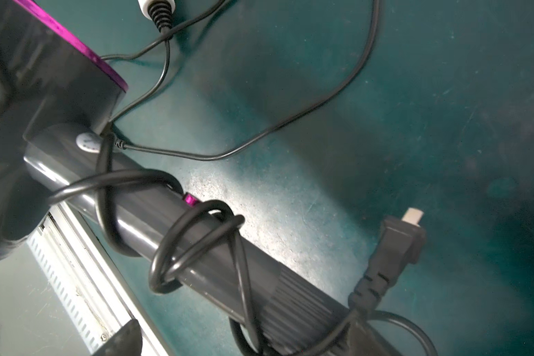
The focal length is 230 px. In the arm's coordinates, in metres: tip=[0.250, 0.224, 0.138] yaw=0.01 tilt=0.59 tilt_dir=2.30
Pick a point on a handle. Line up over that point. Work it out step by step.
Handle: at (260, 286)
Where the gripper would land: (248, 325)
Gap right in the image ~ 0.004 m
Gap up in the image ~ 0.015 m
Image right, in the arm's axes = (cos(yaw), sin(yaw)) = (cos(0.01), sin(0.01)) = (1.000, 0.010)
Image up, in the arm's axes = (-sin(yaw), cos(yaw)) = (-0.010, 1.000)
Move = gap right * image right + gap up * image up = 0.004 * (1.000, 0.010) + 0.015 * (-0.010, 1.000) = (0.004, 0.015) m
Target = tip + move = (0.250, 0.224) + (0.004, 0.015) = (0.254, 0.239) m
Distance to move = sqrt(0.004**2 + 0.015**2) = 0.016 m
Lined up to begin with (within 0.02 m)? 0.016 < 0.02, so yes
